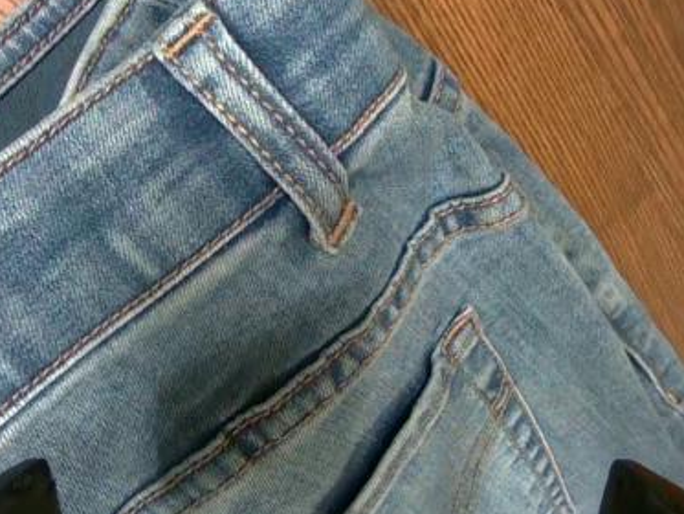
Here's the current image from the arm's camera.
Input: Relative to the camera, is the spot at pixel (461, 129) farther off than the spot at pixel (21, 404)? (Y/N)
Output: Y
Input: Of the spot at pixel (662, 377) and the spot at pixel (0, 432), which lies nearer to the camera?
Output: the spot at pixel (0, 432)
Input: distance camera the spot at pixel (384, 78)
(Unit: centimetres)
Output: approximately 16.4 cm
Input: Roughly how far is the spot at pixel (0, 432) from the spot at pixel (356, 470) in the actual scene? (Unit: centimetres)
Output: approximately 10.4 cm
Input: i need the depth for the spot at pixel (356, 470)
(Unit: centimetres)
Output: approximately 19.1 cm
